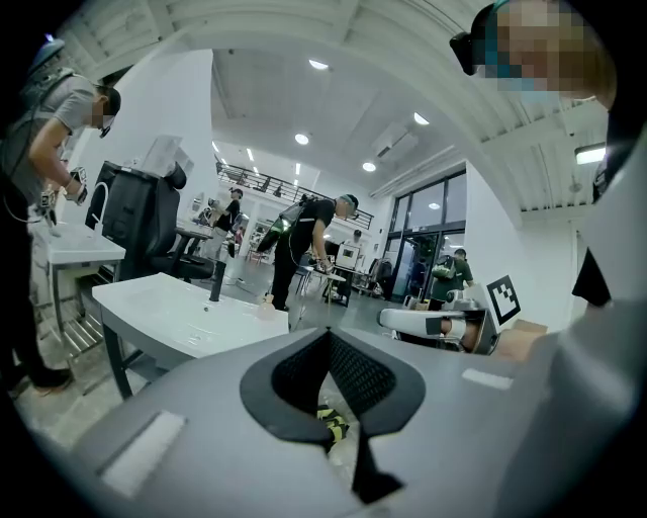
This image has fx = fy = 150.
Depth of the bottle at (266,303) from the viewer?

The z-distance from the camera to the bottle at (266,303) is 60.7 cm.

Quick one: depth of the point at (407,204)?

From the lens, the point at (407,204) is about 538.3 cm away.

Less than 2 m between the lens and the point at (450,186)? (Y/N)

N

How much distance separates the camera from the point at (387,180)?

In this image, the depth of the point at (387,180) is roughly 622.3 cm.

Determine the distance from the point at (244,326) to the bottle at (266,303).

The estimated distance from the bottle at (266,303) to the point at (244,326) is 13.4 cm.

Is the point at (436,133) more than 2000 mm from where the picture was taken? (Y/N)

Y

